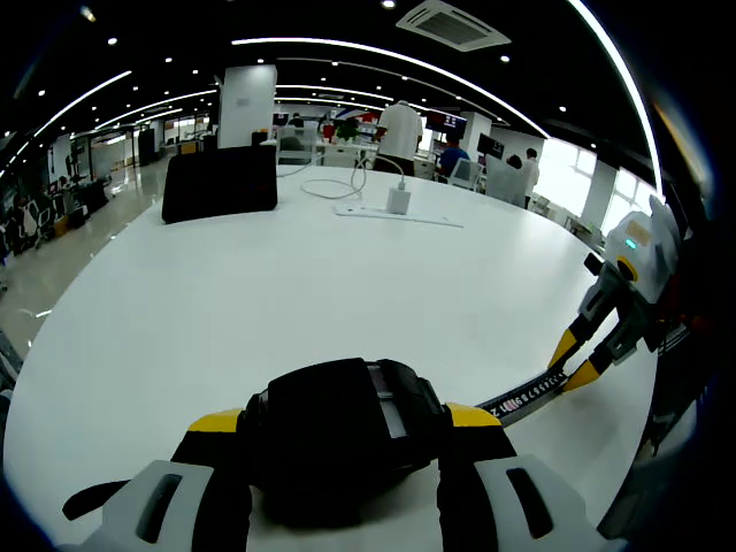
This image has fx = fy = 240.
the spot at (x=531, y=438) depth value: 133 millimeters
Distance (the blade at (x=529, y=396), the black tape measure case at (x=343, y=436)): 189 millimeters
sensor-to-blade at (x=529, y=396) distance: 156 millimeters
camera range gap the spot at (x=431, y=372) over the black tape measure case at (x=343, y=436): 127 millimeters
